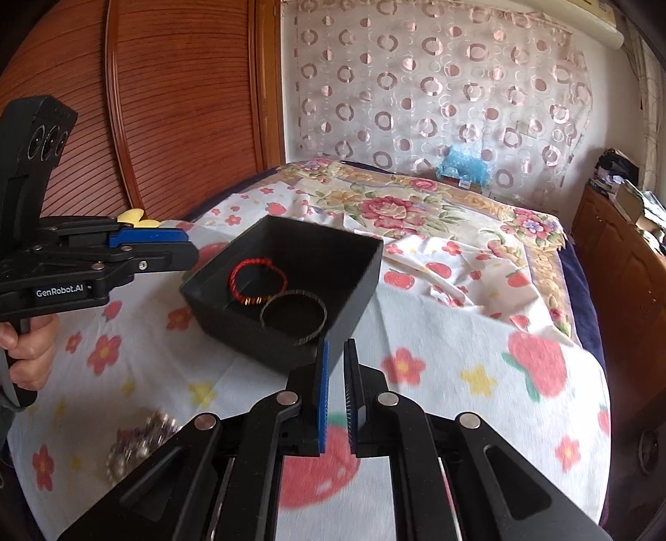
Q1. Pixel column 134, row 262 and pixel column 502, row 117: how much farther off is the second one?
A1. Close to 1178 mm.

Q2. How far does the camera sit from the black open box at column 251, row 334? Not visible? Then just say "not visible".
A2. Close to 164 mm.

